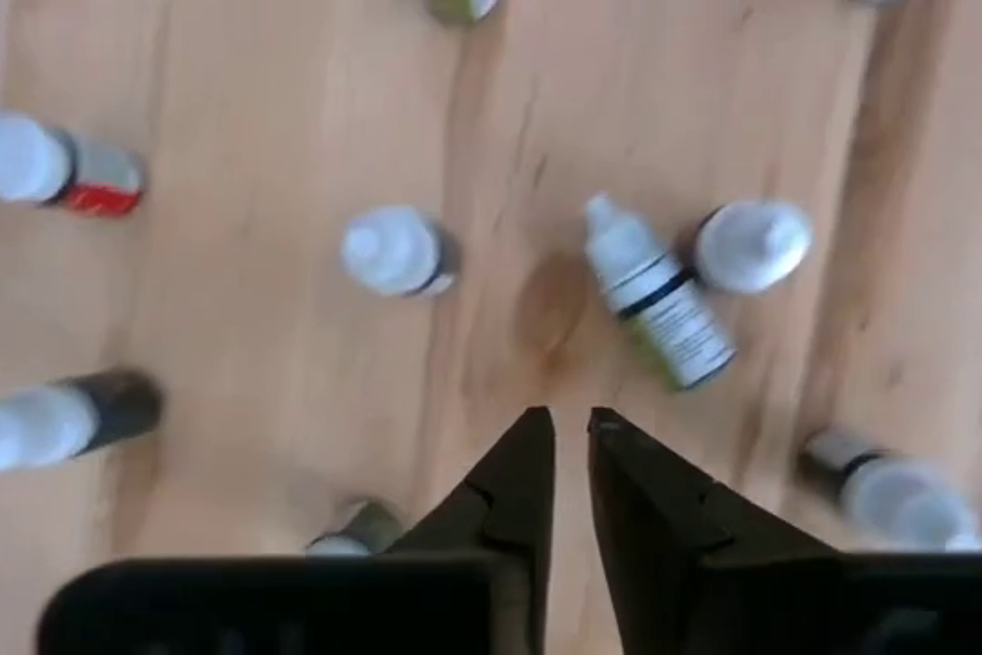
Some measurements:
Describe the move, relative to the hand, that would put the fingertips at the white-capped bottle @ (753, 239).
right by 3.2 centimetres, then up by 3.3 centimetres, then forward by 1.1 centimetres
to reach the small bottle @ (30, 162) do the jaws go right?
no
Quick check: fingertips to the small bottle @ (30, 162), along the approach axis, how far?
about 3.3 centimetres
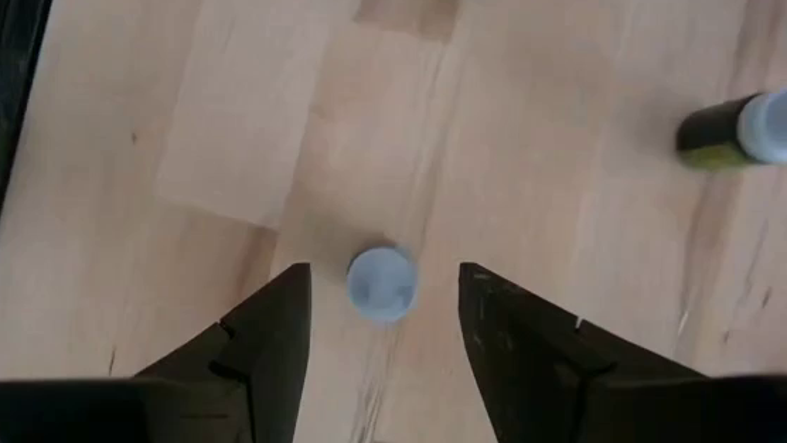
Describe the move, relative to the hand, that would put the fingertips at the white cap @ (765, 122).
right by 8.9 centimetres, then up by 3.6 centimetres, then forward by 1.2 centimetres
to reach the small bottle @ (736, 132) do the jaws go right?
yes
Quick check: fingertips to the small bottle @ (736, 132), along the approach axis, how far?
about 1.8 centimetres
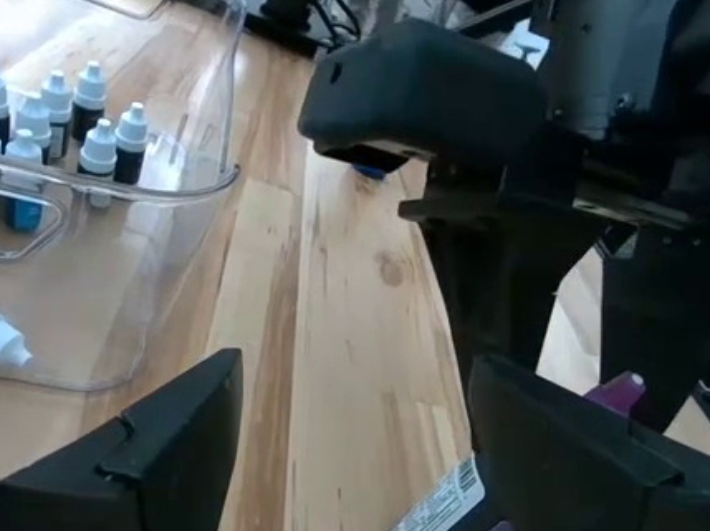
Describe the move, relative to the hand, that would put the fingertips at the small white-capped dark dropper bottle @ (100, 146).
left by 12.3 centimetres, then up by 2.9 centimetres, then forward by 18.5 centimetres
